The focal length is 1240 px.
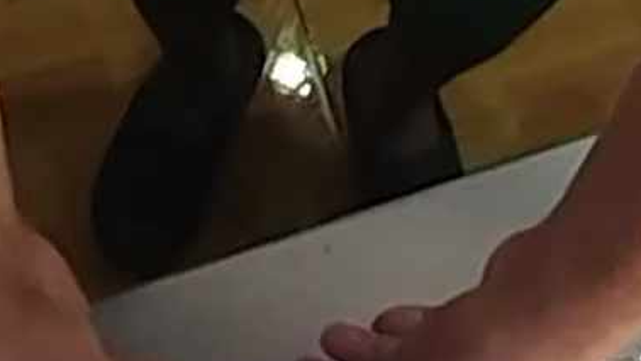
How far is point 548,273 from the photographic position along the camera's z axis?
0.404 metres

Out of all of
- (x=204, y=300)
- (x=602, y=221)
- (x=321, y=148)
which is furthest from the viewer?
(x=321, y=148)

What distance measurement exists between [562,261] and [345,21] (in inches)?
31.17

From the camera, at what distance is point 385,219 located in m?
0.583

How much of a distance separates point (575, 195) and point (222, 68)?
78.5cm

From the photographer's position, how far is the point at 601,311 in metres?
0.392

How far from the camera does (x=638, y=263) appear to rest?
1.254 feet

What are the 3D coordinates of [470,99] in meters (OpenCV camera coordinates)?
(0.141, -0.077, 1.175)

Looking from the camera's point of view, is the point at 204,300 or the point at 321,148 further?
the point at 321,148

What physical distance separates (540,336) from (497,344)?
0.051ft

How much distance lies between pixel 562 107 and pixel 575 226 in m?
0.796

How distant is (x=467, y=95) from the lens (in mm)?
1174

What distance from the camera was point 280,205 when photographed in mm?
1173

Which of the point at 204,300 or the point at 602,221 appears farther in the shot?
the point at 204,300

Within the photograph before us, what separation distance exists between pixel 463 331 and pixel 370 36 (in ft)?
2.494

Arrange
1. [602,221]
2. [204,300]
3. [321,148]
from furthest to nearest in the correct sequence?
[321,148], [204,300], [602,221]

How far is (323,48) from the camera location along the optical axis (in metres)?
1.171

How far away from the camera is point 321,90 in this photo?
117.2cm

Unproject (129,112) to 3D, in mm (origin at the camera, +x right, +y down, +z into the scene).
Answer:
(-174, -62, 1128)

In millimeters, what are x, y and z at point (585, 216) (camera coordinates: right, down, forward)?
(84, 11, 398)

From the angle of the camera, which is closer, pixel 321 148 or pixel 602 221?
pixel 602 221

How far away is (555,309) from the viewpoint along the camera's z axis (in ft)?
1.311

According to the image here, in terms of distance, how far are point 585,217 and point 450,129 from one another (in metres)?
0.743
